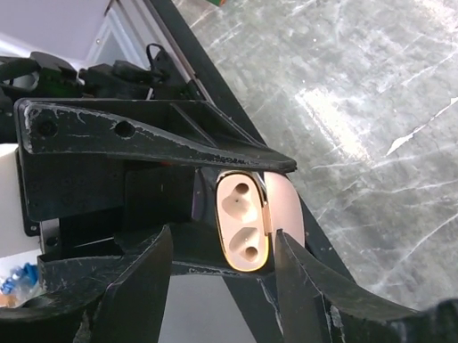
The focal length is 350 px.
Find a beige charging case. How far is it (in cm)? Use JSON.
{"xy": [257, 207], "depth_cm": 16.4}
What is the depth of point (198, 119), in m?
0.207
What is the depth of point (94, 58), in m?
0.699
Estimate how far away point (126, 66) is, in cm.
40.7
